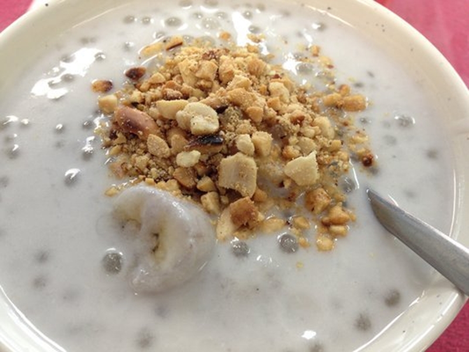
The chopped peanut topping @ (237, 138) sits 21 centimetres from the camera.
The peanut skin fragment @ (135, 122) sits 22 centimetres from the camera.
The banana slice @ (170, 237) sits 20 centimetres from the camera.
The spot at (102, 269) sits 20 centimetres from the camera.
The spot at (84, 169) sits 22 centimetres from the camera.
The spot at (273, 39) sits 25 centimetres from the camera.
